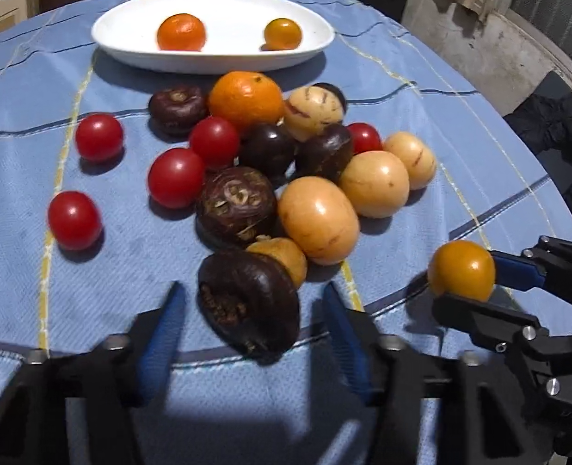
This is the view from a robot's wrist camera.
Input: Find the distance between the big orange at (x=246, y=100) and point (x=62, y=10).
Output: 52.8 centimetres
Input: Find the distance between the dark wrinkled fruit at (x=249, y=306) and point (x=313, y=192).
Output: 5.7 centimetres
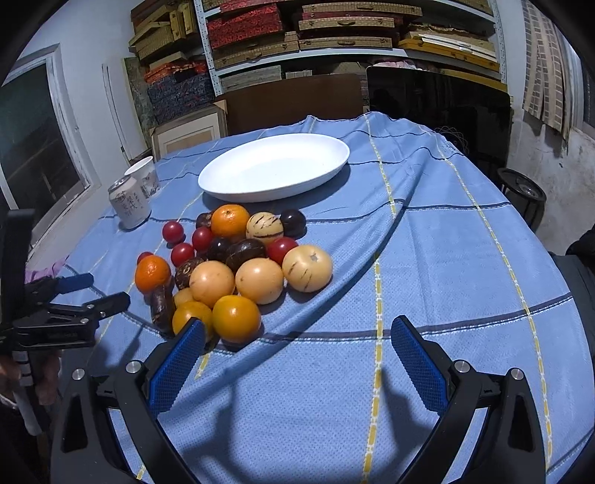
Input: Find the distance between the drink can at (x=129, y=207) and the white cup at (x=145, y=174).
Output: 10.3 centimetres
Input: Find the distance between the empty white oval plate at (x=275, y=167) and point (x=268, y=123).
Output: 106.0 centimetres
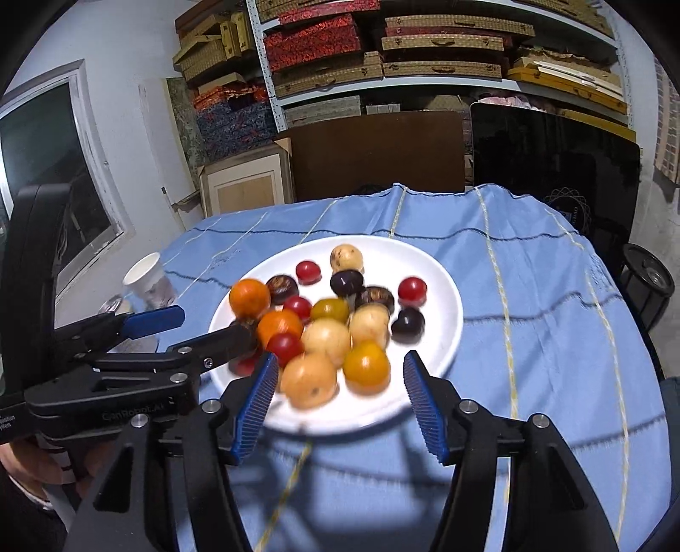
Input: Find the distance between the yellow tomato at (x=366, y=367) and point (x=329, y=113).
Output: 126.0 centimetres
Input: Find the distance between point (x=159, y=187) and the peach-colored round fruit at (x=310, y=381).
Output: 153.7 centimetres
